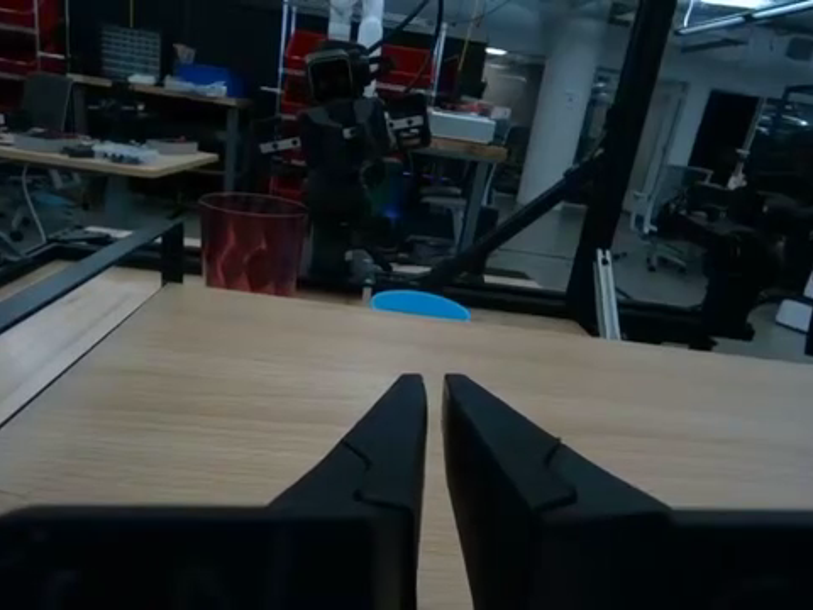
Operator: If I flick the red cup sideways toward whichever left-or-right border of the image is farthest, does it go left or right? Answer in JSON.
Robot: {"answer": "right"}
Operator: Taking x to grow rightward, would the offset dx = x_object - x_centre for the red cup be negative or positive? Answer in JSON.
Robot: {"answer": "negative"}
